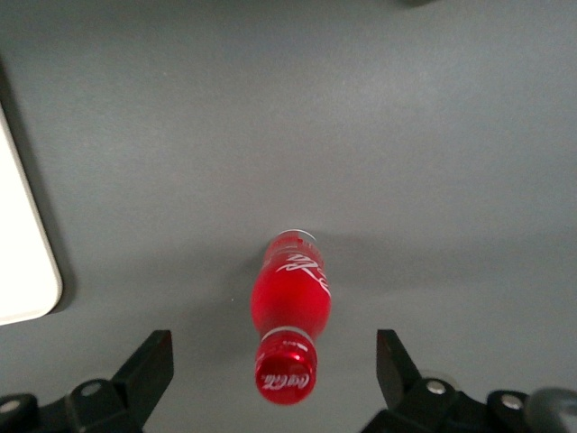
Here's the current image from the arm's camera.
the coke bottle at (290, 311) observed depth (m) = 0.186
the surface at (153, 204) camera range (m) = 0.310
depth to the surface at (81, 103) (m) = 0.297
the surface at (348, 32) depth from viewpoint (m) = 0.286
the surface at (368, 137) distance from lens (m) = 0.299
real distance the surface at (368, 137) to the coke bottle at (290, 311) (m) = 0.177
